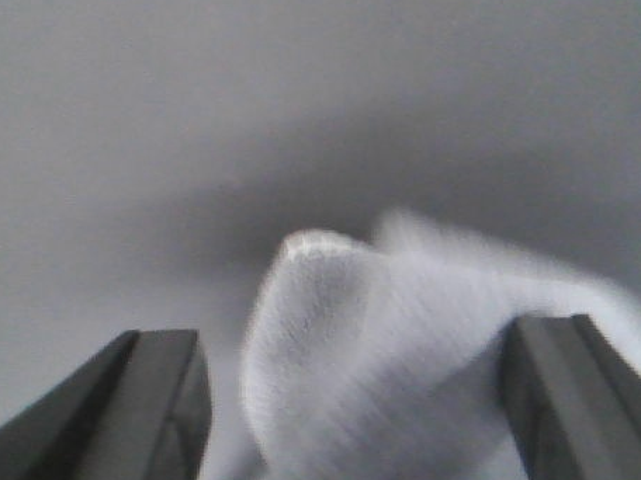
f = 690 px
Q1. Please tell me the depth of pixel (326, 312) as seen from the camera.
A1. ~16.5 centimeters

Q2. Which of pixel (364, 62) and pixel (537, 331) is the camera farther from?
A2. pixel (364, 62)

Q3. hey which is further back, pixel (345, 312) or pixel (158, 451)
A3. pixel (345, 312)

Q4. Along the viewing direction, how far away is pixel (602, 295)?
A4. ~19.7 centimeters

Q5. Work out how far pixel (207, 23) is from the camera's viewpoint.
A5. ~20.6 centimeters

